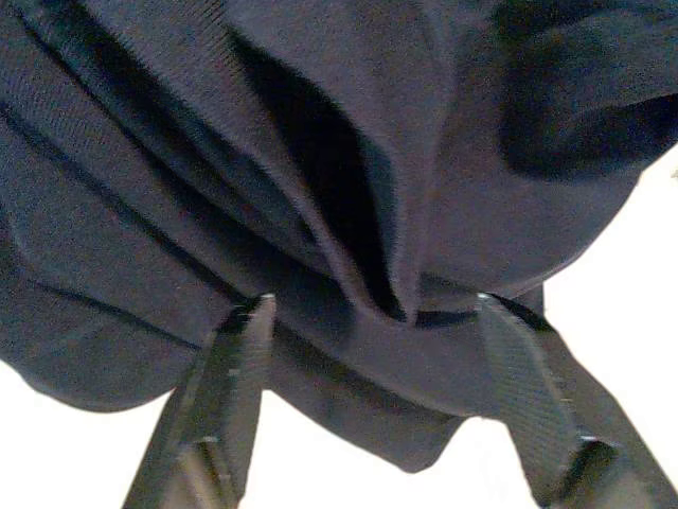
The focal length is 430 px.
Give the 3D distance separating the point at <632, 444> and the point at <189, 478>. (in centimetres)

~6.7 centimetres

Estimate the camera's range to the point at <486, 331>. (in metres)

It's roughly 0.109 metres from the lens.

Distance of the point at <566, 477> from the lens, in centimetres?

Around 7.1 centimetres.

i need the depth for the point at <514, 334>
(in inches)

The camera is 3.6 inches from the point at <514, 334>.

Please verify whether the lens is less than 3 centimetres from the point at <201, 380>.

no

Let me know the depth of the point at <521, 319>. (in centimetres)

Its depth is about 9.3 centimetres.

